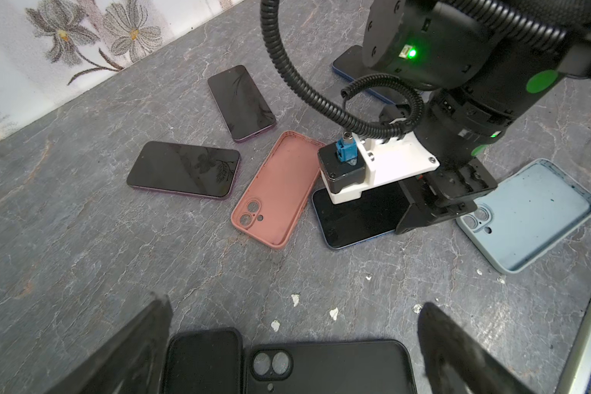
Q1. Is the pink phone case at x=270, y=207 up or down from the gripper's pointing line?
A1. You'd move down.

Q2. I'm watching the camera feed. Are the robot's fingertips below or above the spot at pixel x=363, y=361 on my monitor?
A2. In the picture, the robot's fingertips are above the spot at pixel x=363, y=361.

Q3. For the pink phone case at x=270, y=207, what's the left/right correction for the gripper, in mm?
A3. From here, 25 mm left.

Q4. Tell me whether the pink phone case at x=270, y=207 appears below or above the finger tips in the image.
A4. In the image, the pink phone case at x=270, y=207 is above the finger tips.

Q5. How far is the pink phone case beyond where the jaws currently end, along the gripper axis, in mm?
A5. I'd say 203 mm.

